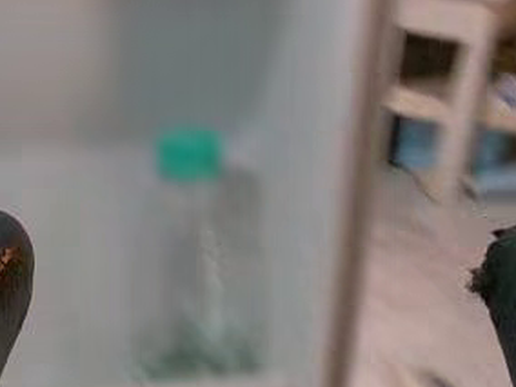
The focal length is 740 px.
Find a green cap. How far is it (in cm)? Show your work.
Location: (186, 153)
Edge pixels: (157, 154), (220, 154)
Size in pixels = 220 - 157 = 63 px
Actual size: about 2.9 cm
Distance = focal length * actual size / size in pixels = 740 * 2.9 / 63 = 34.1 cm
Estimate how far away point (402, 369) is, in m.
0.969
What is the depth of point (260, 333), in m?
0.363
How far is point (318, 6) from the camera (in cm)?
27.3
